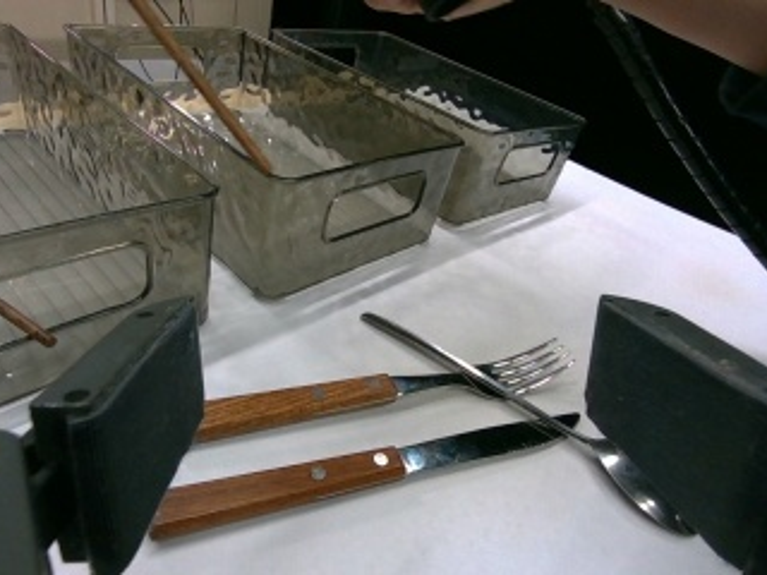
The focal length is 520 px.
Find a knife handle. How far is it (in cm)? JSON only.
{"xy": [200, 506], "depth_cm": 18.3}
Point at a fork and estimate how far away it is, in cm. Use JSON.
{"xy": [255, 413], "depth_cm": 21.7}
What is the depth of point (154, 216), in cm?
20.6
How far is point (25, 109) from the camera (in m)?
0.375
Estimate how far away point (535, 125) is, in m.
0.478
